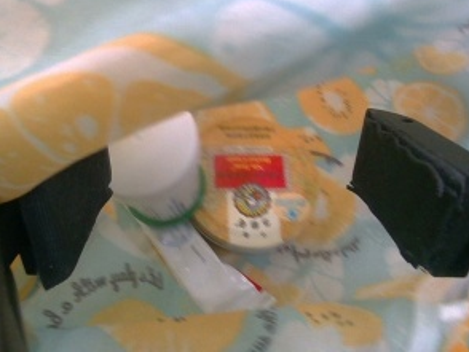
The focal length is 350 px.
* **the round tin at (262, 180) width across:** 5.6 centimetres
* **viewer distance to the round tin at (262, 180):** 17.7 centimetres
